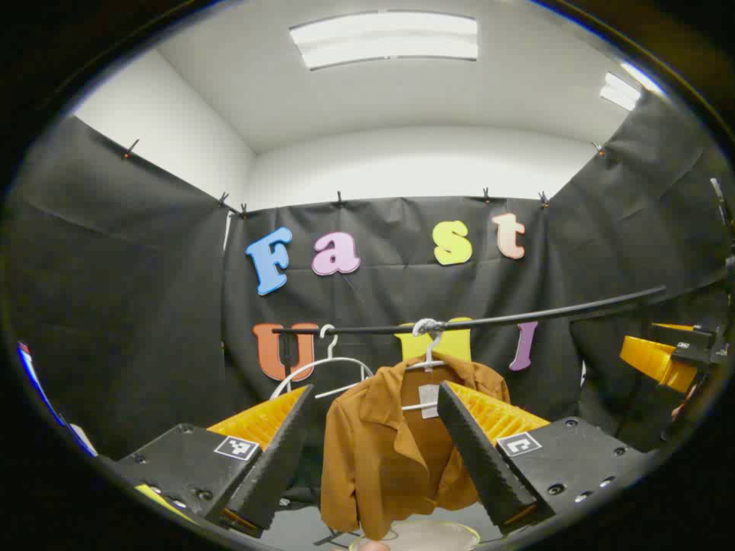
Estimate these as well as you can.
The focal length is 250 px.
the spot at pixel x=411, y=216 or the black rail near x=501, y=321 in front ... black rail near x=501, y=321
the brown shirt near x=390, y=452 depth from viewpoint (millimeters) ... 335
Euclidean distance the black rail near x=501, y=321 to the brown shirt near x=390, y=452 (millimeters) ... 331
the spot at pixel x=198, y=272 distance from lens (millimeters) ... 915
